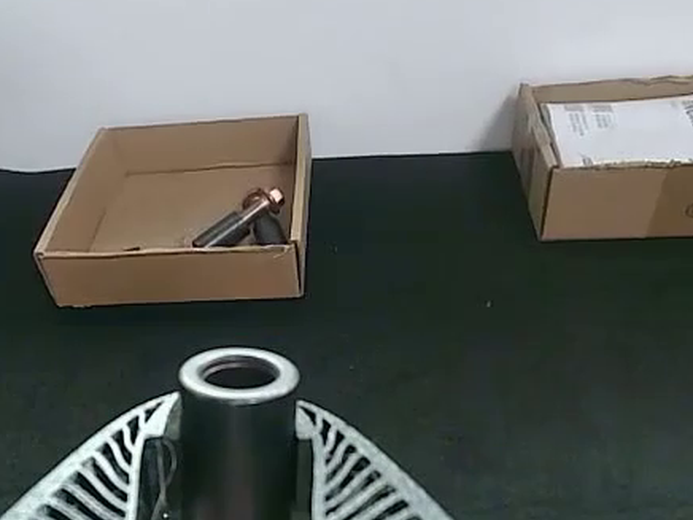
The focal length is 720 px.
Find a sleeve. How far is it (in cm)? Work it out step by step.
Position in the image: (237, 482)
Opposite edges: (178, 469), (296, 469)
Apparent size = 296 - 178 = 118 px
Physical size: about 2.0 cm
Depth = focal length * physical size / apparent size = 720 * 2.0 / 118 = 12.2 cm
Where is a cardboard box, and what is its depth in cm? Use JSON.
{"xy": [169, 266], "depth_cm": 42.8}
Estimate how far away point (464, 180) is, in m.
0.523
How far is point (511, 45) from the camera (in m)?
0.488
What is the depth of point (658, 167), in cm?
41.7
